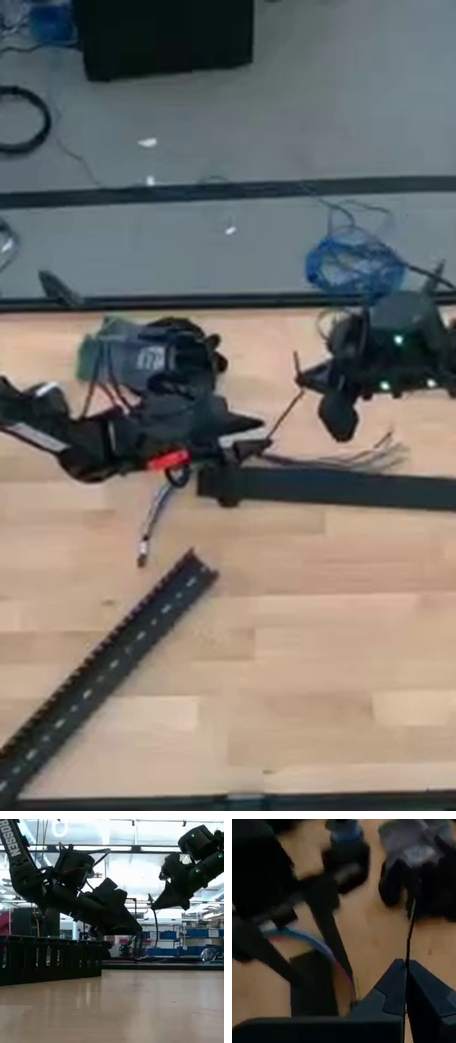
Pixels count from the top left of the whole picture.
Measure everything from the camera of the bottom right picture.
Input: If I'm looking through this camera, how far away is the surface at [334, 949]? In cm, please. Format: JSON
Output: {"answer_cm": 20.6}
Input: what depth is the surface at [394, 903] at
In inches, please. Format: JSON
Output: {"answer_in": 12.5}
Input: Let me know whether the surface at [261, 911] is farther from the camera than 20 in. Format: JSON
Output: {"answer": false}
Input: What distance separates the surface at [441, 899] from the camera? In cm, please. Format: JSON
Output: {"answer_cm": 26.4}
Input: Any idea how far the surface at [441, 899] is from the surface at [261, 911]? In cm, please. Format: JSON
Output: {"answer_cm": 19.6}
